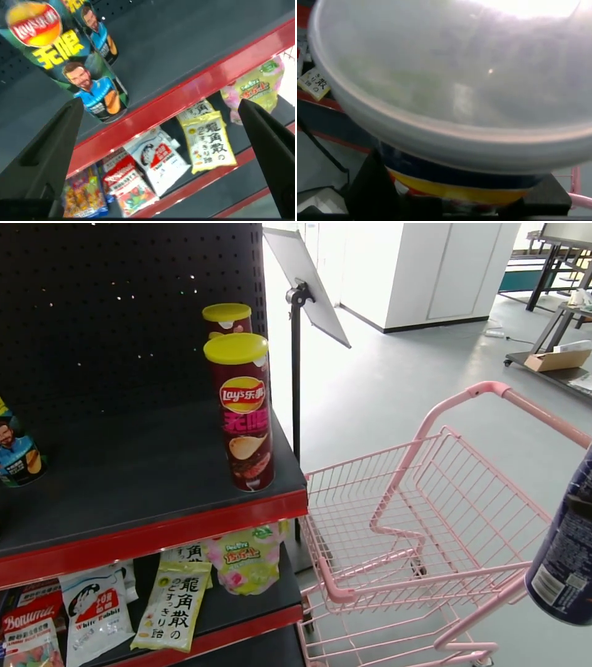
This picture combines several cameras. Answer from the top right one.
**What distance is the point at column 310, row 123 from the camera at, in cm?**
104.7 centimetres

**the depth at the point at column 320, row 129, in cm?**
104.0 centimetres

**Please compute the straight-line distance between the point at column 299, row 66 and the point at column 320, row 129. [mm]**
439 millimetres

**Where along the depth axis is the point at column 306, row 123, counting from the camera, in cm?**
104.5 centimetres

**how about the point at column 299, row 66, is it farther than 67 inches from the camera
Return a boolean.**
false

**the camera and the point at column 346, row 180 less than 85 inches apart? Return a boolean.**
true

